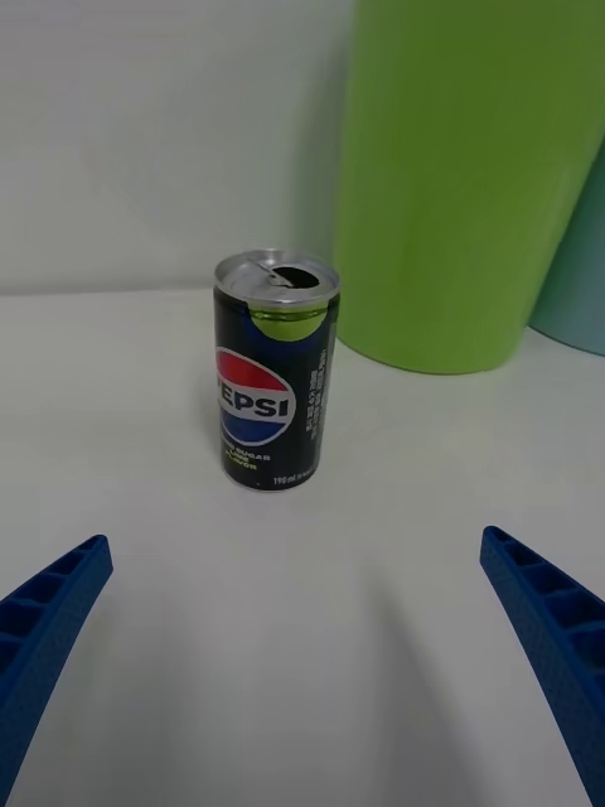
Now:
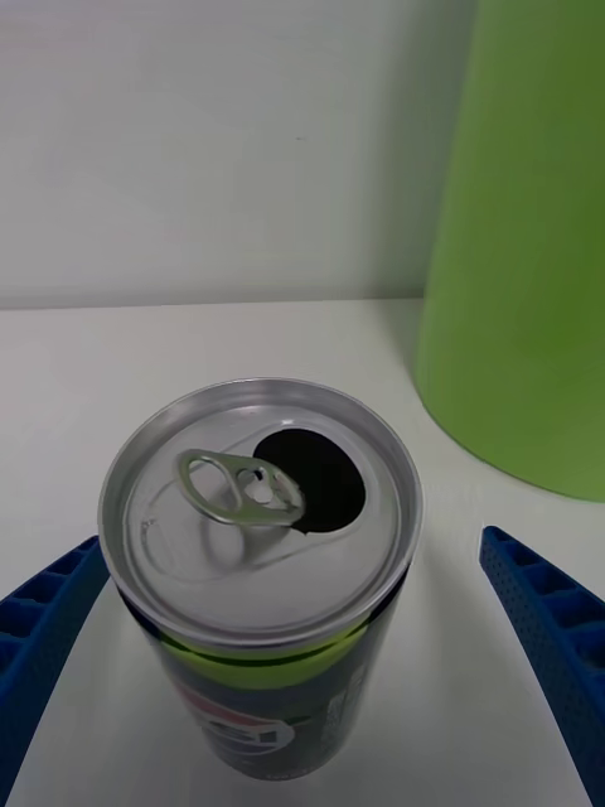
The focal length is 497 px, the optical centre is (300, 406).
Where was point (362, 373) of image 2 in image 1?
hidden
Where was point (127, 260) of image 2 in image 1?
[119, 257]
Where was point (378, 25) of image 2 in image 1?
[292, 106]
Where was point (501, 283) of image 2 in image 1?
[374, 241]
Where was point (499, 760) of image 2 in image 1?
[396, 473]
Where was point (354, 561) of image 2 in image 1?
[320, 292]
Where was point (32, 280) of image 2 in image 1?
[41, 273]
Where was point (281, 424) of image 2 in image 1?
[282, 265]
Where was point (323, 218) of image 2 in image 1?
[260, 226]
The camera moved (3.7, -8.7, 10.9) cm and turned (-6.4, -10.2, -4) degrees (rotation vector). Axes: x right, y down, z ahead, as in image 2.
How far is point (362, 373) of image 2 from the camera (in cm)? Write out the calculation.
Same point in image 1: hidden, so can't triangulate
Depth ≈ 25.9 cm
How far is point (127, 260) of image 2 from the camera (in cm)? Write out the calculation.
Same point in image 1: (119, 257)
Lens distortion: small
Without the rotation = (119, 257) rotated by (6.4, 10.2, 4) degrees = (221, 193)
Shift in x = 221 − 127 = 94 px
Pixels from centre = 221 − 300 = -79 px
Depth = (focal length × move right − pixels from centre × move ahead) / shift = (497 × 3.7 − (-79) × 10.9) / 94 = (1838.9 − (-861.1)) / 94 = 2700 / 94 = 28.7 cm
